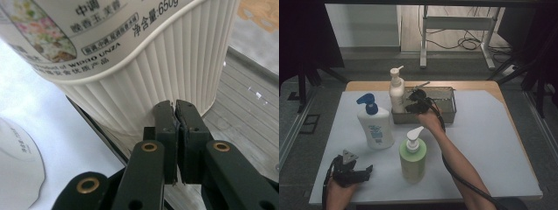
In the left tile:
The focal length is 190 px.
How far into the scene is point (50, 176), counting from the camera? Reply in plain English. The estimated depth of point (50, 176) from the camera is 6.8 inches.
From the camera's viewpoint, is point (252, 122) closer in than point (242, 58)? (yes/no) Yes
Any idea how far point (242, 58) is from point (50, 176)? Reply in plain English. As the crow flies, point (242, 58) to point (50, 176) is 8.4 inches.
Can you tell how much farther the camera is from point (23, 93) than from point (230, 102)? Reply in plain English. The extra depth of point (23, 93) over point (230, 102) is 2.1 inches.
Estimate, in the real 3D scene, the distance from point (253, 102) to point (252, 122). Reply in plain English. Measured point to point, point (253, 102) and point (252, 122) are 0.8 inches apart.
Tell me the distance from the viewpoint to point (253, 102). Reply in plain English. The scene depth at point (253, 102) is 6.4 inches.
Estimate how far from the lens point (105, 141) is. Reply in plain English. Point (105, 141) sits 7.0 inches from the camera.
